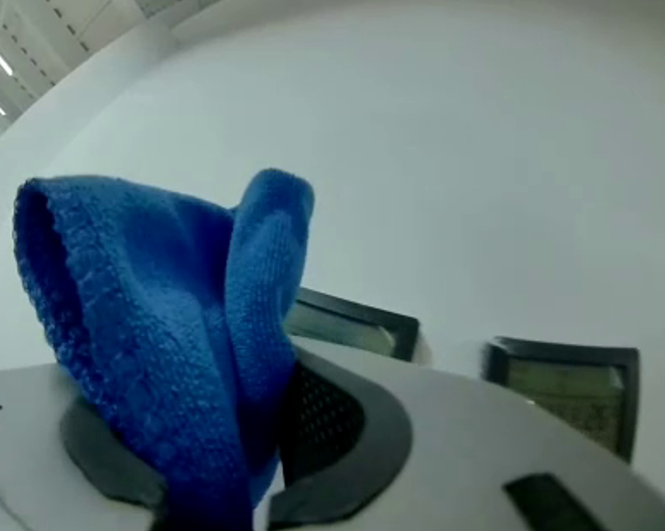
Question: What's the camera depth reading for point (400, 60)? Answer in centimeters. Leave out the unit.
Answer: 24.2

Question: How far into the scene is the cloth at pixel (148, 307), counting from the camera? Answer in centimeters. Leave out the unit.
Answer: 5.2

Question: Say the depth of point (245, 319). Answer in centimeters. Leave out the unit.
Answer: 7.4

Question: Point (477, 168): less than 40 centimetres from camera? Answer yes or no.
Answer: Yes.

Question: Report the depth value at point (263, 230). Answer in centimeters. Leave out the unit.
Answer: 8.0

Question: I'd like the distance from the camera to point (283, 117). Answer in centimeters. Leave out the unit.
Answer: 24.8

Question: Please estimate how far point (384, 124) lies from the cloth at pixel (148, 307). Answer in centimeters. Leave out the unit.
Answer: 23.2

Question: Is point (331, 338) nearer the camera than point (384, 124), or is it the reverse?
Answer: point (331, 338)

